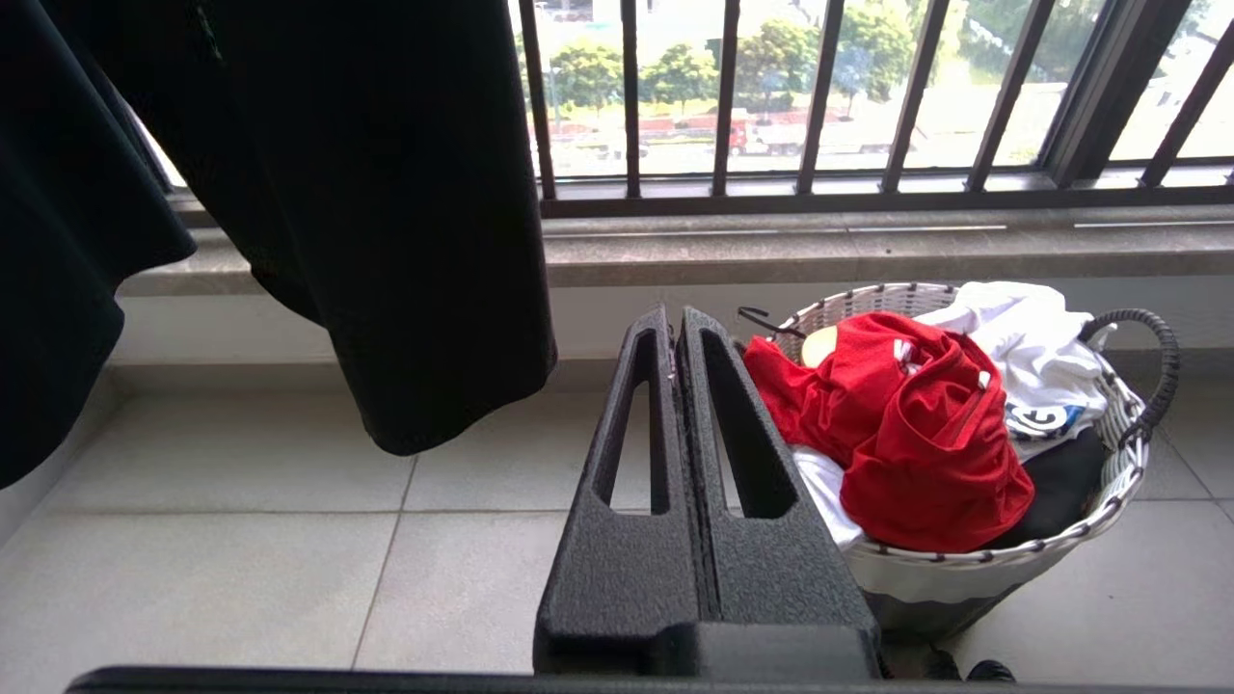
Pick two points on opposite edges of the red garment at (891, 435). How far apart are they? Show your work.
Actual size ≈ 21.4 cm
Edges: (856, 316), (926, 551)
Size in pixels = sqrt((926 - 856)^2 + (551 - 316)^2) = 245 px
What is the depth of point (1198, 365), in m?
1.036
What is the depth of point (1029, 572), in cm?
52.7
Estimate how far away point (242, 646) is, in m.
0.814
